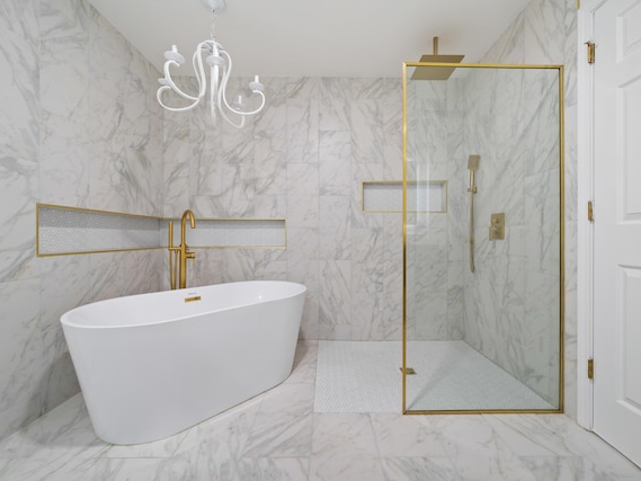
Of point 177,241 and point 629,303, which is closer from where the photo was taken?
point 629,303

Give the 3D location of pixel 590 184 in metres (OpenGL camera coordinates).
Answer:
(1.33, 0.28, -1.39)

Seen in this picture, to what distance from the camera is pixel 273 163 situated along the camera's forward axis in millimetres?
2848

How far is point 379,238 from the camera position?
2.80 meters

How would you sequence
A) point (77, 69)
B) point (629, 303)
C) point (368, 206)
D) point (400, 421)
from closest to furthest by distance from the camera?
point (629, 303) → point (400, 421) → point (77, 69) → point (368, 206)

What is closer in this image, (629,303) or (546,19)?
(629,303)

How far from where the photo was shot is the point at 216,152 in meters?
2.87

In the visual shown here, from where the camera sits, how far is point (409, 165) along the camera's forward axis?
1608 mm

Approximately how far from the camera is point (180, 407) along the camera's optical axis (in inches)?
59.2

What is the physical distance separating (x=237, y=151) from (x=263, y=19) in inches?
43.7

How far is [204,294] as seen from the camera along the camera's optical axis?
7.95 feet

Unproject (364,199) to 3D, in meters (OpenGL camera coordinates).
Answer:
(0.43, 0.39, -2.85)

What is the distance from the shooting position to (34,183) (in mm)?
1669

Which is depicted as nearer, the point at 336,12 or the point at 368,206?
the point at 336,12

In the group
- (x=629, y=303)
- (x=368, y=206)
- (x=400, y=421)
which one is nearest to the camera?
(x=629, y=303)

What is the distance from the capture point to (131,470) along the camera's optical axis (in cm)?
128

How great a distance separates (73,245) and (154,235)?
3.02 ft

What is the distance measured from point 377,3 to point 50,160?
217cm

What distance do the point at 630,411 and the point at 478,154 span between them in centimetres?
136

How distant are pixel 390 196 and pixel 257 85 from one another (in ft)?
5.08

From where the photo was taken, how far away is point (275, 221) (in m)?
2.93

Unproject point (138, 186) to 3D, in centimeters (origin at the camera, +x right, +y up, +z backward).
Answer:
(-149, 44, -253)

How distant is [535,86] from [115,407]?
2673mm
